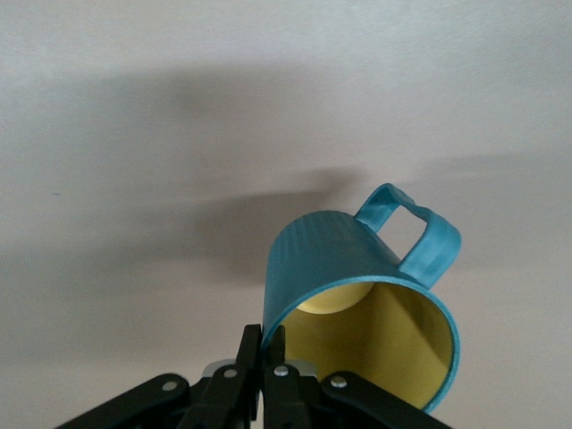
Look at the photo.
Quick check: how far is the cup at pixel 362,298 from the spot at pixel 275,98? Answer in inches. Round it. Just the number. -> 6
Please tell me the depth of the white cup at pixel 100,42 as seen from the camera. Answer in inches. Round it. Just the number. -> no white cup visible
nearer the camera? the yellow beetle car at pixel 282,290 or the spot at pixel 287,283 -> no yellow beetle car in view
